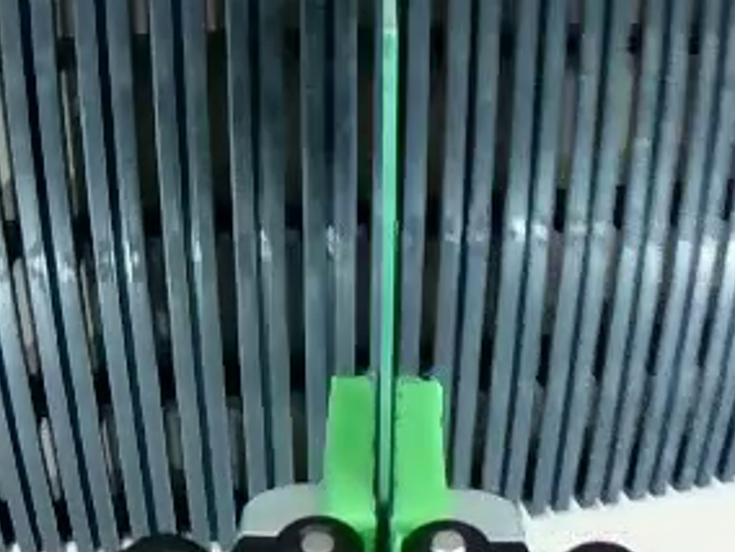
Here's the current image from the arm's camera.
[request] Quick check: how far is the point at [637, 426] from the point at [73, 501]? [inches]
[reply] around 6.2 in
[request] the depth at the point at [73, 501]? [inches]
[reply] around 9.0 in
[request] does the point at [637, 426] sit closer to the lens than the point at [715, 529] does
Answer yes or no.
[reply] yes
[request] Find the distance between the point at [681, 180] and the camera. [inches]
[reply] around 8.8 in
